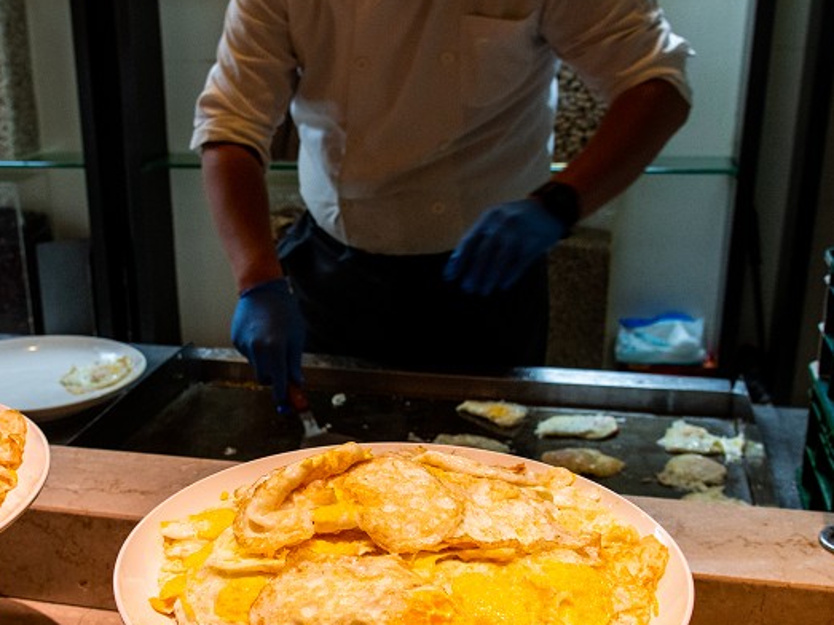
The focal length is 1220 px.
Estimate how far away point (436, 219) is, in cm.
160.4
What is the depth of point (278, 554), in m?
0.783
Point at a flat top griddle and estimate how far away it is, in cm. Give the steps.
Location: (423, 412)
Opposite edges: (85, 426), (756, 436)
Span in pixels = √((756 - 85)² + (436 - 426)²) = 671 px
Real span ≈ 76.1 cm
Depth = focal length × real span / span in pixels = 1220 × 76.1 / 671 = 138.4 cm
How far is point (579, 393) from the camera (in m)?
1.387
